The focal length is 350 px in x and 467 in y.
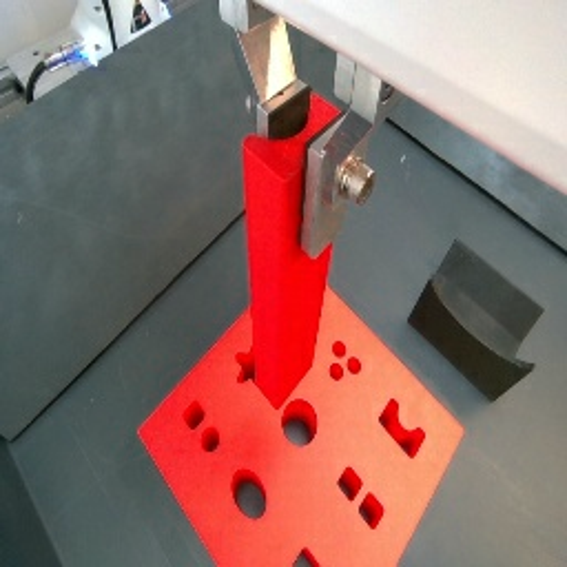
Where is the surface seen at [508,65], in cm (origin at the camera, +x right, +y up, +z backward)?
(3.9, 2.8, -5.8)

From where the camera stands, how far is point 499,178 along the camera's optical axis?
51.8 cm

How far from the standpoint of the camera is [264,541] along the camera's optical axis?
0.971 ft

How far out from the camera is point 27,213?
1.095 ft

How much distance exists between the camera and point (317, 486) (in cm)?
31.5

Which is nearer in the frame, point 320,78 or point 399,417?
point 399,417

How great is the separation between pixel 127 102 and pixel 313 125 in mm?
317

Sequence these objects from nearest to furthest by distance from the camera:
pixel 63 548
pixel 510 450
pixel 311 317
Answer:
pixel 311 317
pixel 63 548
pixel 510 450

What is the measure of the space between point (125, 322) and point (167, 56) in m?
0.240

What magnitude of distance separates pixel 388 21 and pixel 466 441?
1.322 feet

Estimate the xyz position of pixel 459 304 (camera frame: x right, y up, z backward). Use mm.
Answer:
(236, -18, -446)

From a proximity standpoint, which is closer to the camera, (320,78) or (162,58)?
(162,58)

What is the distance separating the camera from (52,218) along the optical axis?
348 mm

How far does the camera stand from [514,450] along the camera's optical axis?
1.242ft

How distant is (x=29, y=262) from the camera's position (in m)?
0.341

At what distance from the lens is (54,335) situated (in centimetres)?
36.9

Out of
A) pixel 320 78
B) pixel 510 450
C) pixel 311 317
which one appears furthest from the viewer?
pixel 320 78

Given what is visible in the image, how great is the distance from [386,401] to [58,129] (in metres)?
0.386

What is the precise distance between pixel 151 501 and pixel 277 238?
0.304 metres

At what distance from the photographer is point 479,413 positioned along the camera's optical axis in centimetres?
39.5

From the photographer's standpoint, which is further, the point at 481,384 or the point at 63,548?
the point at 481,384

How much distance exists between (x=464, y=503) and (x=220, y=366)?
27.4 centimetres

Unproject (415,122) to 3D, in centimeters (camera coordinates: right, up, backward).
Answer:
(23.9, 21.2, -59.7)
